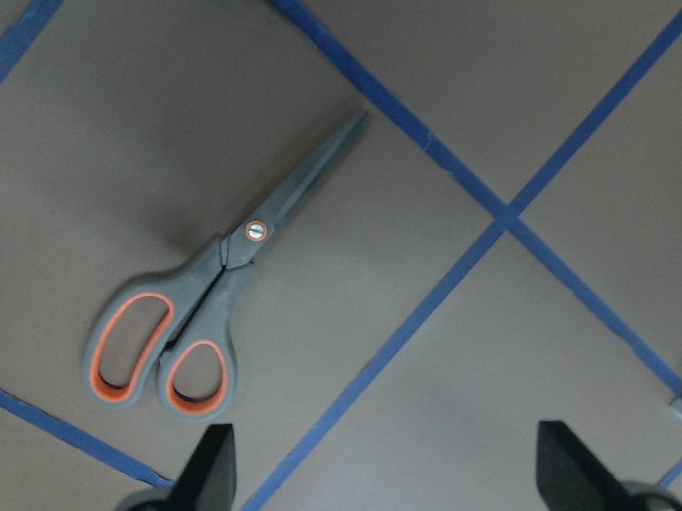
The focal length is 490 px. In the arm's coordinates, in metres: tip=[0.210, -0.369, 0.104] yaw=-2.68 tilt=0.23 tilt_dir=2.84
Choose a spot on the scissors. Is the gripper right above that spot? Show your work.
Scissors: at (199, 293)
Spot straight below the gripper: (331, 306)
Offset right in the image ~ -0.068 m
Offset up in the image ~ 0.015 m
Image right, in the arm's axes = (cos(yaw), sin(yaw)) = (cos(-2.68), sin(-2.68)) = (-0.895, -0.445)
Image up, in the arm's axes = (-sin(yaw), cos(yaw)) = (0.445, -0.895)
Move = offset right * image right + offset up * image up = -0.068 * (-0.895, -0.445) + 0.015 * (0.445, -0.895) = (0.068, 0.017) m
Target = tip + move = (0.210, -0.369) + (0.068, 0.017) = (0.278, -0.352) m
Length of the move = sqrt(0.068**2 + 0.017**2) = 0.070 m
Lined up (within 0.02 m)? 0.070 >= 0.02, so no
